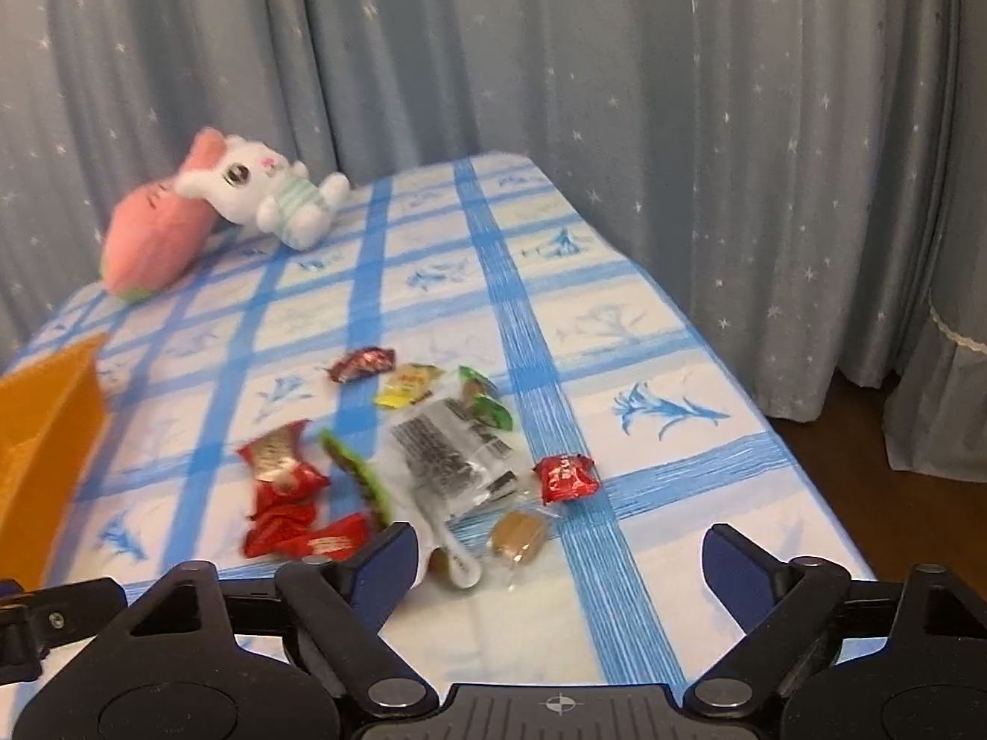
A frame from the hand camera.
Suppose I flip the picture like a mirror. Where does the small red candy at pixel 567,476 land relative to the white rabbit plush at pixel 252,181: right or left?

Left

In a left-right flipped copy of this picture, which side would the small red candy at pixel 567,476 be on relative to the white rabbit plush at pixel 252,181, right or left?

Left

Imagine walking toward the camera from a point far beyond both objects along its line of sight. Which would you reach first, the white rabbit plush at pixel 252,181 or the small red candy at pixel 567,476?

The white rabbit plush

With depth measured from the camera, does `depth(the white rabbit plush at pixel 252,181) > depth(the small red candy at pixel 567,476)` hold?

Yes

